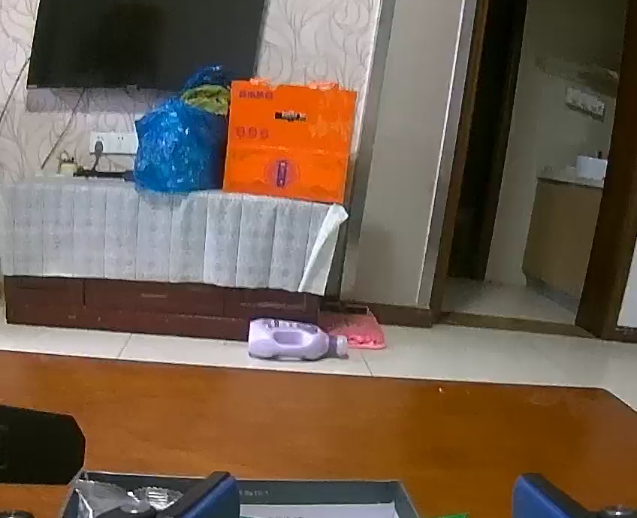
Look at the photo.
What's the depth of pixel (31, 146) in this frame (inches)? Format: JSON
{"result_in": 82.4}
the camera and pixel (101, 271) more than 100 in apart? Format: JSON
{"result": false}
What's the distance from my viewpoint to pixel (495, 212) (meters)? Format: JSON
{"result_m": 3.561}
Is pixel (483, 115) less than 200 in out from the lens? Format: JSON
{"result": true}
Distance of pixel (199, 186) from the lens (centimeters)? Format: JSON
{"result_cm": 182.8}
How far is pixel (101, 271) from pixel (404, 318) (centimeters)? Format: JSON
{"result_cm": 125.4}
